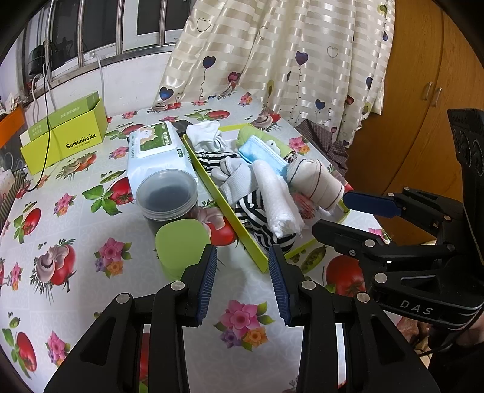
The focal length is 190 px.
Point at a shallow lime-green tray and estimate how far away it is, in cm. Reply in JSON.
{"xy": [224, 203], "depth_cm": 22.9}
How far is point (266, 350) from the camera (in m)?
0.142
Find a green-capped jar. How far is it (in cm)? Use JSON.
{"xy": [181, 240], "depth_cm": 15.4}
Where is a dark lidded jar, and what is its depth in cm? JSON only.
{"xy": [166, 193], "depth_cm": 19.4}
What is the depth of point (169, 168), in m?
0.236
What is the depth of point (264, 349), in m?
0.143
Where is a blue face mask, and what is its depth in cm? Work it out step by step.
Pixel: (262, 151)
Opposite edges: (244, 143), (285, 175)
Apparent size = √((285 - 244)² + (175 - 143)²) = 52 px
True size ≈ 7.7 cm
Distance from the camera = focal length × true size / apparent size = 190 × 7.7 / 52 = 28.1 cm
